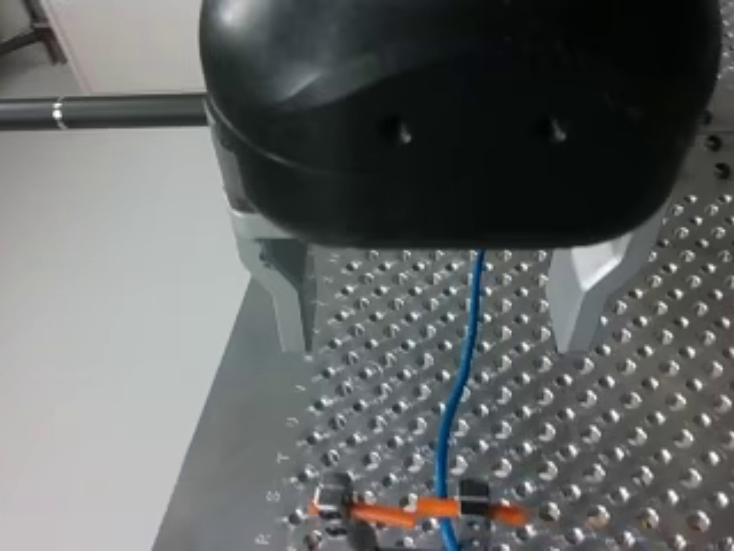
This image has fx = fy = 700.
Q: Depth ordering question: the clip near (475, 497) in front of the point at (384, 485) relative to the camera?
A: yes
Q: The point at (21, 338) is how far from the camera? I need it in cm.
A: 142.4
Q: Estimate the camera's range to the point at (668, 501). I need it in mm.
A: 293
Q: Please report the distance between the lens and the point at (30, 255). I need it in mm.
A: 1593
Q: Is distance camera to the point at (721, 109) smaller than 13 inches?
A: no
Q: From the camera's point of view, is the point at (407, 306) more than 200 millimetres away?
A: yes
